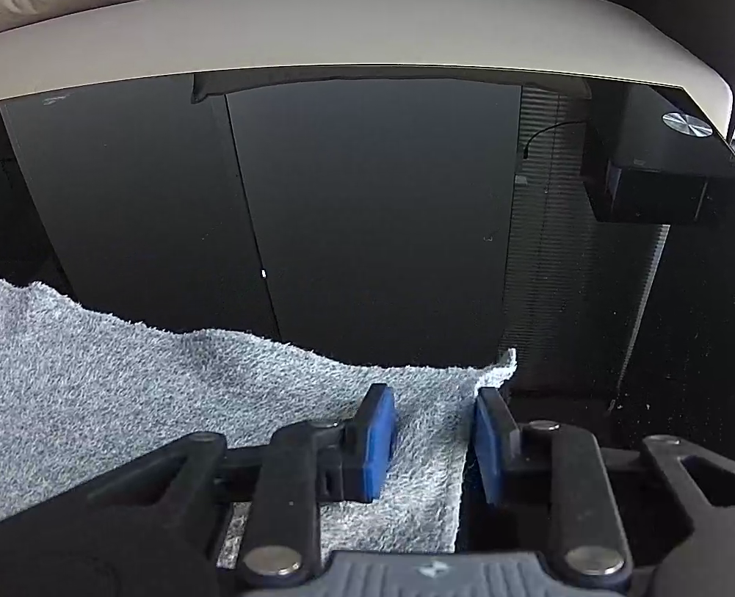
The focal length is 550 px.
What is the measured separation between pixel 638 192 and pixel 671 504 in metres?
0.240

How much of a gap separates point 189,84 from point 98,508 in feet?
1.424

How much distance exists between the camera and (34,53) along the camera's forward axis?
2.549 ft

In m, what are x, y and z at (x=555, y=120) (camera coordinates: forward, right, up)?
(0.327, 0.120, 0.116)

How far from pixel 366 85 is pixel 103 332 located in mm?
266

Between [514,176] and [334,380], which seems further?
[514,176]

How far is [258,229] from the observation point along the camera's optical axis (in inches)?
10.12

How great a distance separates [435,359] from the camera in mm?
191

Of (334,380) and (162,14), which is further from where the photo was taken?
(162,14)

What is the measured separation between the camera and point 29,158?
0.361 m

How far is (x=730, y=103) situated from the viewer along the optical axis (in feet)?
1.766

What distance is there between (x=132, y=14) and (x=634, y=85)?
924 millimetres

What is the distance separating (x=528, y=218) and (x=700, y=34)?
64.8 centimetres

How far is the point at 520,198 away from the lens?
0.262m

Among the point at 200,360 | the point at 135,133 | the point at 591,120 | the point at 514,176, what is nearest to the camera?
the point at 200,360

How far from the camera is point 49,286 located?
24.0cm

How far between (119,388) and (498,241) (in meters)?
0.170

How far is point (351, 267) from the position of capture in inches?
9.12

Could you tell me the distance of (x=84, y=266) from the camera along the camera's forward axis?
248mm

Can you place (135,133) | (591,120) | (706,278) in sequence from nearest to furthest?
(706,278), (591,120), (135,133)

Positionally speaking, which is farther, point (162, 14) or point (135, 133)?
point (162, 14)

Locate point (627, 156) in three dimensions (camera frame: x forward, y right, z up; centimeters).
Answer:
(29.3, 15.4, 8.5)

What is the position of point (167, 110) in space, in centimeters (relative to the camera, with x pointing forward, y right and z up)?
(38.6, -15.9, 14.2)
